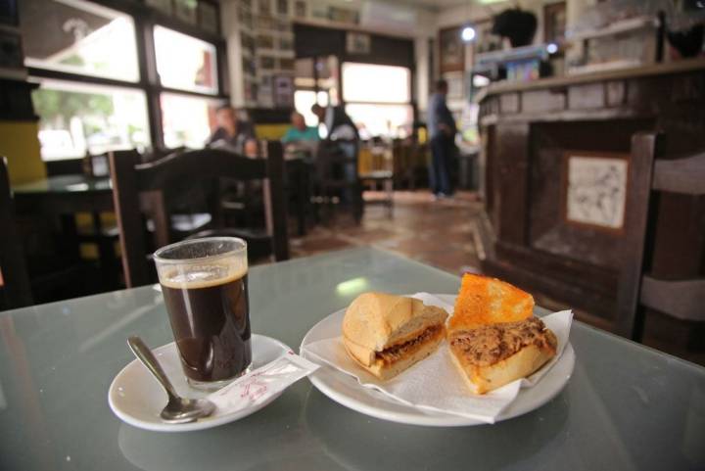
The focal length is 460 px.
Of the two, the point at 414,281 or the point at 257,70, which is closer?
the point at 414,281

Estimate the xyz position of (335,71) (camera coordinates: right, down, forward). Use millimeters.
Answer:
(-329, -3136, 8891)

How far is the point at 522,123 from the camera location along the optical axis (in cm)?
289

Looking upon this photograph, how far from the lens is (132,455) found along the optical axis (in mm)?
471

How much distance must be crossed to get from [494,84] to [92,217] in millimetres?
3042

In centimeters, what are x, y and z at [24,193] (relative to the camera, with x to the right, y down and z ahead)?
(-154, -20, 218)

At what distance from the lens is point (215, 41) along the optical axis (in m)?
6.58

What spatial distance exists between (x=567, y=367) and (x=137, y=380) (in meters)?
0.52

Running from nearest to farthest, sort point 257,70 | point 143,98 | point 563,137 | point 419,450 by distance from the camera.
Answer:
point 419,450, point 563,137, point 143,98, point 257,70

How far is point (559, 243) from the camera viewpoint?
2.84m

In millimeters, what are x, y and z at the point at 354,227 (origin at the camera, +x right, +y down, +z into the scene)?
(29, -92, 5441)

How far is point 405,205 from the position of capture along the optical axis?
23.7 feet

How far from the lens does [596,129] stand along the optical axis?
2535 millimetres

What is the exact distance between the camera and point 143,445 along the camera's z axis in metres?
0.49

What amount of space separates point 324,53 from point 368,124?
1927 millimetres

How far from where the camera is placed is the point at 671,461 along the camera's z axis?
44 centimetres

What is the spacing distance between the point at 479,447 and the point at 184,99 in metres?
6.34

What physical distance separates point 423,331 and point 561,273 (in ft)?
8.09

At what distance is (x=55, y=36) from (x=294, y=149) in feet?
8.19

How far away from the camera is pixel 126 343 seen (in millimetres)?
757

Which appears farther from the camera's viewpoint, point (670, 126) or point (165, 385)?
point (670, 126)

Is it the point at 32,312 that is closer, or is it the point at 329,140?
the point at 32,312

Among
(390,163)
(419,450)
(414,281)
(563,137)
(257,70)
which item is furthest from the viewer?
(390,163)
